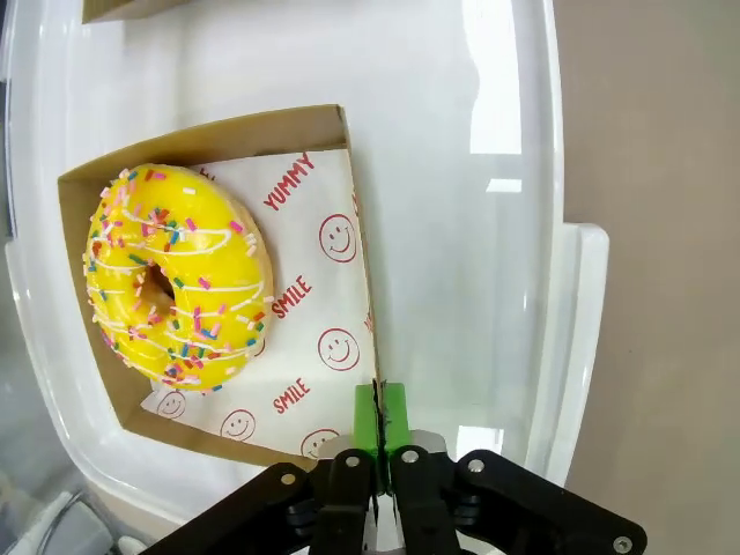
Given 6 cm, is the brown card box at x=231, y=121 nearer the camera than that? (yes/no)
No.
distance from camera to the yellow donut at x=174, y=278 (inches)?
5.5 in or so.
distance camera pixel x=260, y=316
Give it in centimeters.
Close to 15.2 cm.
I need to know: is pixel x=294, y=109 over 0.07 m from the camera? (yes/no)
Yes.
